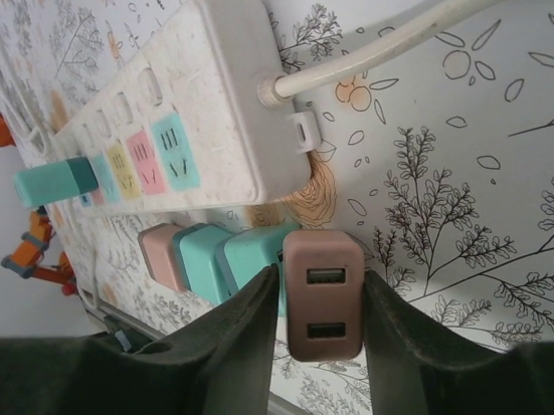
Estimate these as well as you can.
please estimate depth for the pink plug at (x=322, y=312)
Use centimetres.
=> ~12.8 cm.
